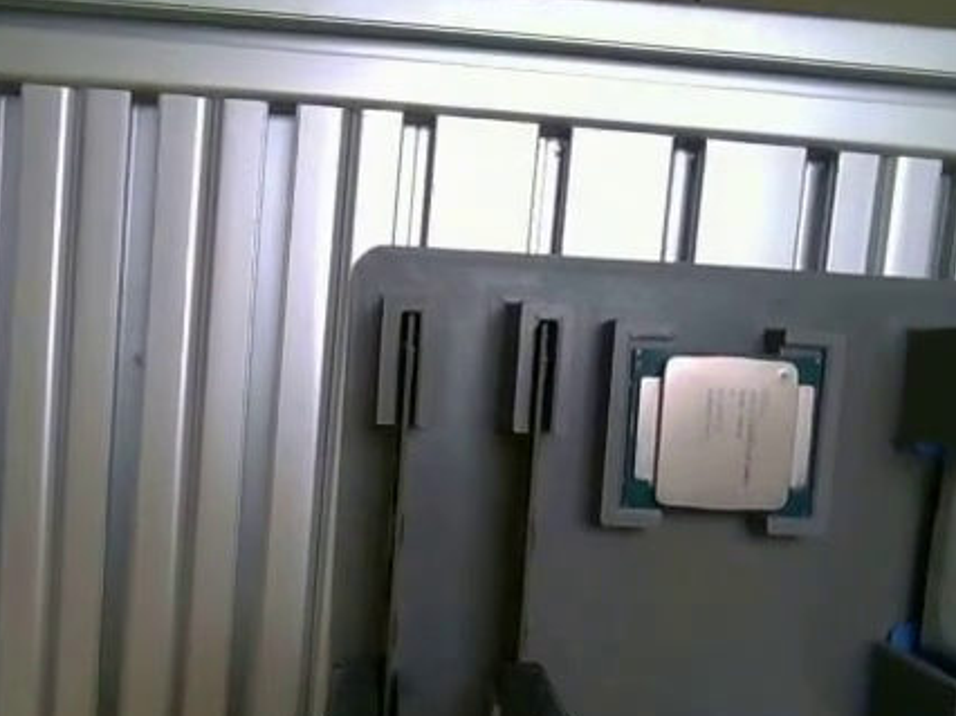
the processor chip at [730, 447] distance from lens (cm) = 24
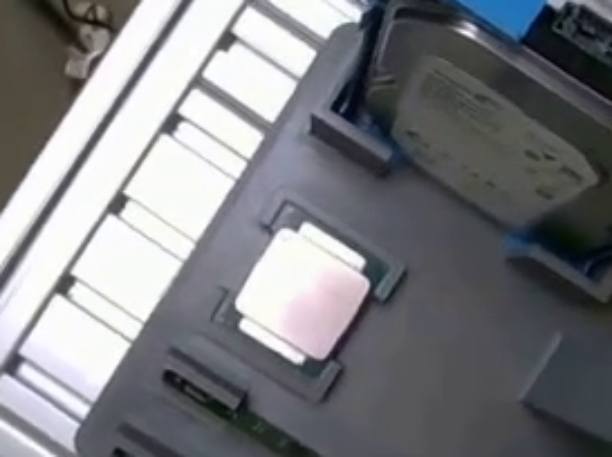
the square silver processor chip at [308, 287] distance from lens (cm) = 34
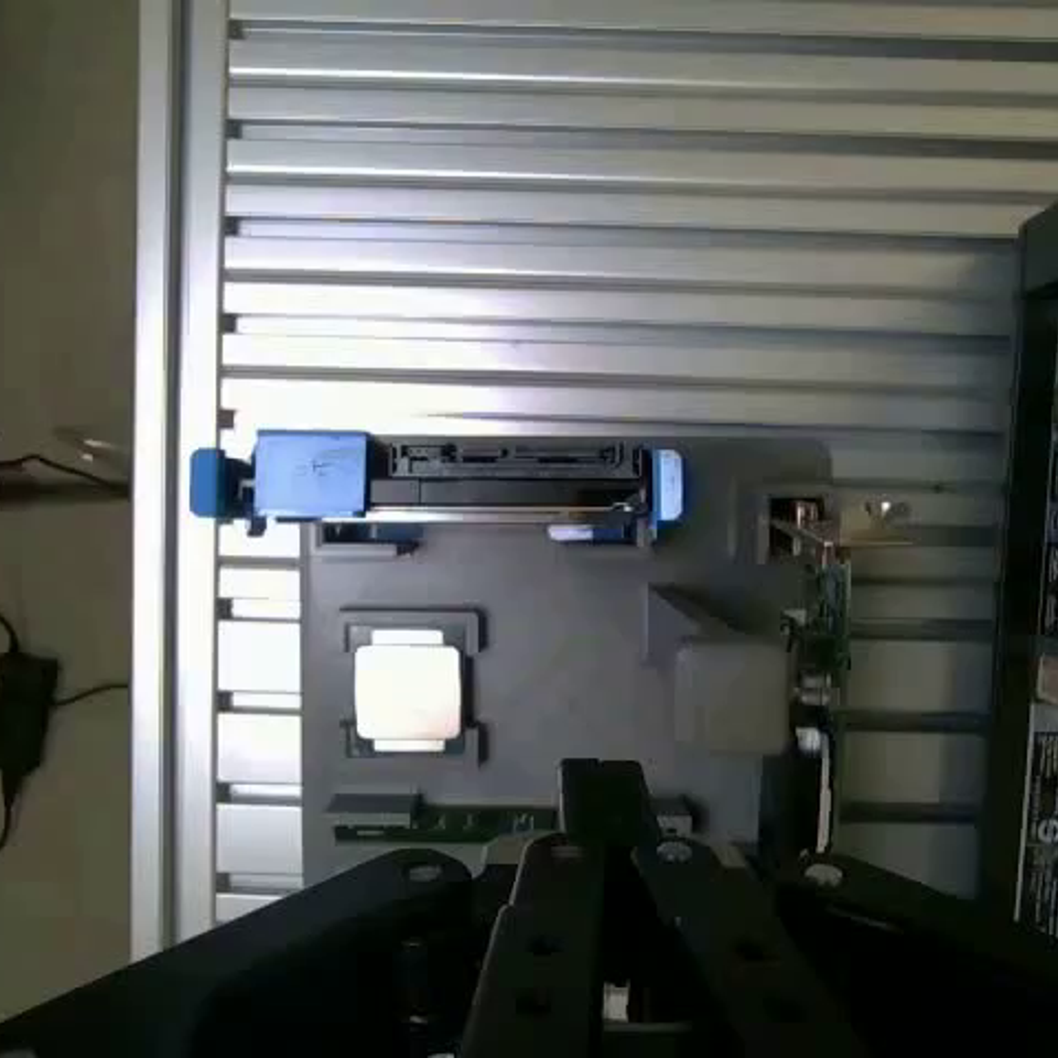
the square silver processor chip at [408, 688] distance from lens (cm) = 34
